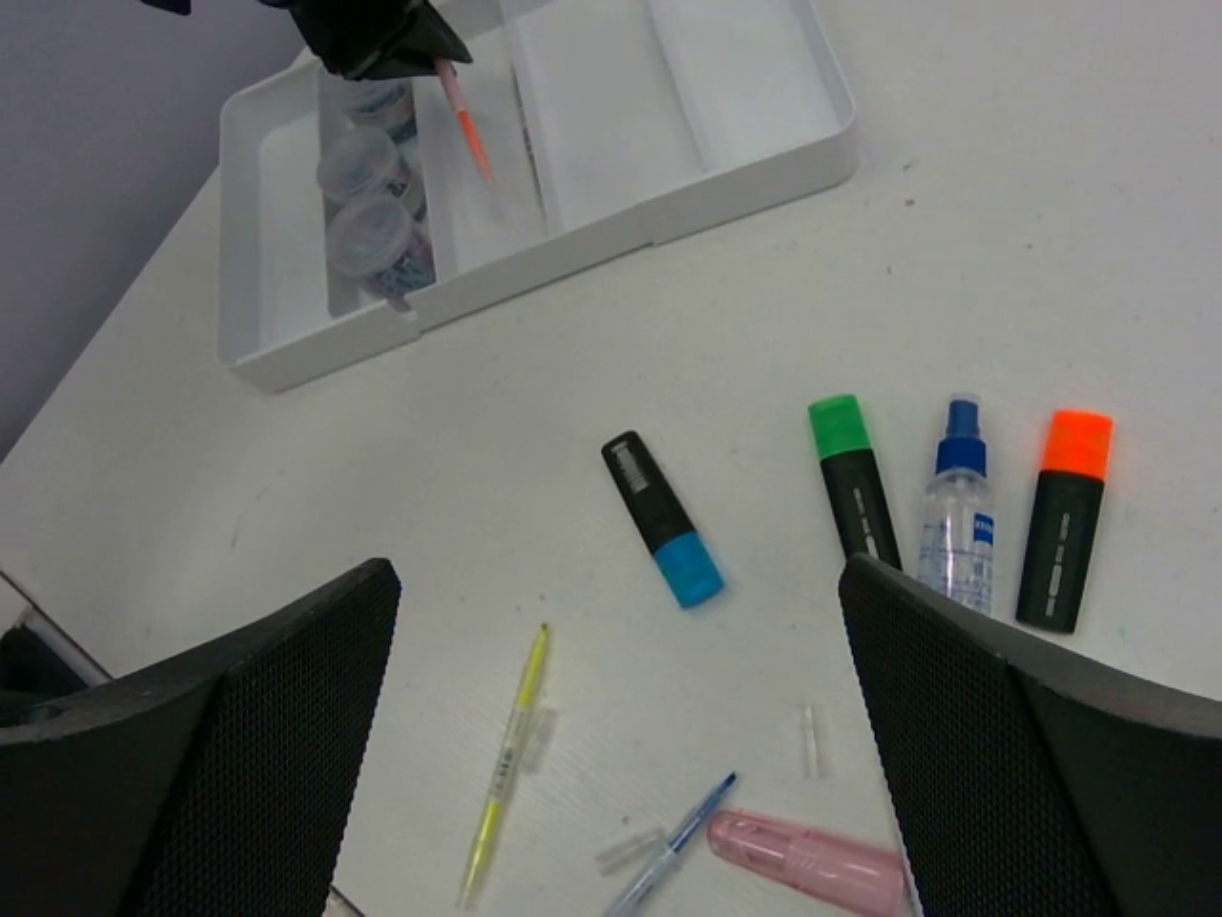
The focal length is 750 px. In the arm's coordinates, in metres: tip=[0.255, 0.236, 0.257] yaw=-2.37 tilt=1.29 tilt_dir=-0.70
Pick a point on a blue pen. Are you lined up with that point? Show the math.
Blue pen: at (673, 856)
Going straight down, the gripper lands at: (780, 693)
Error right in the image ≈ -0.056 m
Error up in the image ≈ -0.073 m
Image right, in the arm's axes = (cos(yaw), sin(yaw)) = (cos(-2.37), sin(-2.37)) = (-0.717, -0.697)
Image up, in the arm's axes = (-sin(yaw), cos(yaw)) = (0.697, -0.717)
Move = error right × image right + error up × image up = -0.056 × (-0.717, -0.697) + (-0.073) × (0.697, -0.717) = (-0.011, 0.091) m
Target = tip + move = (0.255, 0.236) + (-0.011, 0.091) = (0.244, 0.327) m
Distance to move = √((-0.011)² + 0.091²) = 0.092 m
Lined up (within 0.02 m)? 0.092 ≥ 0.02, so no
